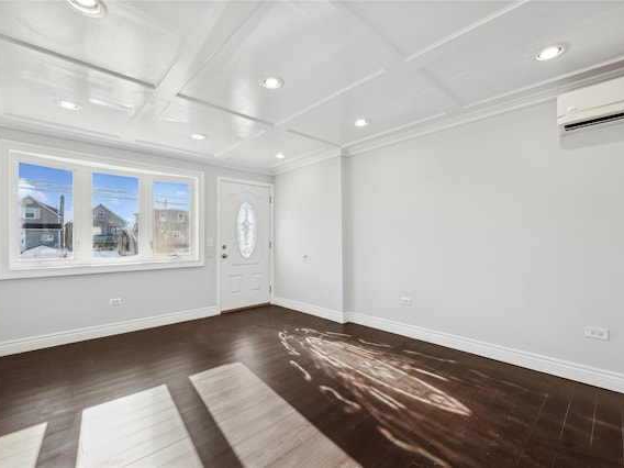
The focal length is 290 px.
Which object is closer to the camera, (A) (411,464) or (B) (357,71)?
(A) (411,464)

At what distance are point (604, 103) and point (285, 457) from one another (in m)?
3.55

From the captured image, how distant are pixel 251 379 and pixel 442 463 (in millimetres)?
1709

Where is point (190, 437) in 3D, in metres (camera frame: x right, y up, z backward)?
(-0.81, -1.36, -1.97)

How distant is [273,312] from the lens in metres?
5.21

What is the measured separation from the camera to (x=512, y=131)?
117 inches

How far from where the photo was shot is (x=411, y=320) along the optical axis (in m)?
3.82

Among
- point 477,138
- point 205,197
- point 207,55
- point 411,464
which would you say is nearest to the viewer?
point 411,464

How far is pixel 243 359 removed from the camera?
10.6ft

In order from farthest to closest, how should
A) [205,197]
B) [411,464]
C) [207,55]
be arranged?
[205,197]
[207,55]
[411,464]

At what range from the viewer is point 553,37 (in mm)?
1966

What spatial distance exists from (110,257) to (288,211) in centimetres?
286

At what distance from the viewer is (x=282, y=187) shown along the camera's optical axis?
5.67 m

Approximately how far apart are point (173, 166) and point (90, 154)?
1.03 meters

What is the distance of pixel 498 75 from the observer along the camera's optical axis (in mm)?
2439

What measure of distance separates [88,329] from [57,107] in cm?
271

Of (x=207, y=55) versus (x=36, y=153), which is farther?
(x=36, y=153)

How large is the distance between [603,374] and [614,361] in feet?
0.46

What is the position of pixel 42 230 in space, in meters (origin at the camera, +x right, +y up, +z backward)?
(-3.40, 0.05, -3.78)

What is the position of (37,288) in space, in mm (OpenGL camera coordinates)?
(-3326, -661, -3637)

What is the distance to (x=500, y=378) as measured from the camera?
267cm

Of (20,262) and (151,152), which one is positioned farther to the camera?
(151,152)

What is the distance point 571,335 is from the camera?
8.61ft
